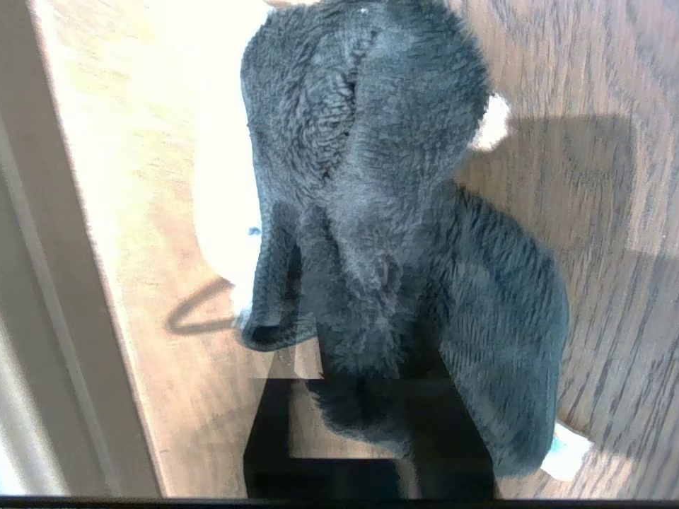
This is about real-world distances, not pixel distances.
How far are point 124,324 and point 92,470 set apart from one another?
88 millimetres

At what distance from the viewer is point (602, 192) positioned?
5.54 inches

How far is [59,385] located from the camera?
218 millimetres

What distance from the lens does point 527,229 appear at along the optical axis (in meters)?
0.13

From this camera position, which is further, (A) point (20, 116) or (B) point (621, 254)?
(A) point (20, 116)

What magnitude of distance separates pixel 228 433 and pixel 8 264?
0.14 metres

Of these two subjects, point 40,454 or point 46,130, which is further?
point 40,454

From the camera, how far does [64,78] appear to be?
0.598 feet

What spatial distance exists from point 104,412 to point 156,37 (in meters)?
0.20

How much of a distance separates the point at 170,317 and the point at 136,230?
4.7 cm

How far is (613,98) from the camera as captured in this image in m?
0.13

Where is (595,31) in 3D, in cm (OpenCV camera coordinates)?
(6.5, -5.7, 12.5)

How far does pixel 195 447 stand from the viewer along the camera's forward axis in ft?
0.88

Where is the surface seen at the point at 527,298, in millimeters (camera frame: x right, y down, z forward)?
(51, 12, 130)

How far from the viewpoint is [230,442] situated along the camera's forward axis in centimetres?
25.4

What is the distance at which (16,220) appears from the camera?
0.609ft

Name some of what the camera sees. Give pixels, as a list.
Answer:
- cloth [386, 211]
